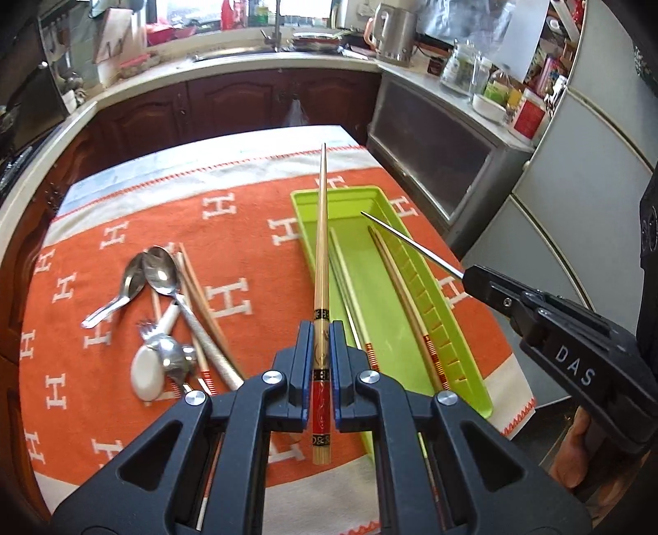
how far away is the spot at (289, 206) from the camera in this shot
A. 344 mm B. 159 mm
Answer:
A.
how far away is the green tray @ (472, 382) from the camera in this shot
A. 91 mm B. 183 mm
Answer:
B.
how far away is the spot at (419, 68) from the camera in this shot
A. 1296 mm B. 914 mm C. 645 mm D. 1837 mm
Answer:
B.
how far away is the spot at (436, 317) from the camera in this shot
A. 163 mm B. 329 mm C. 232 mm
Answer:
C.
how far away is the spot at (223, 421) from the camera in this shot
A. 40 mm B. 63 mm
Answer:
B.
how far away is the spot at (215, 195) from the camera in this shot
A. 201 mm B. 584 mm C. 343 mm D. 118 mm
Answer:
C.
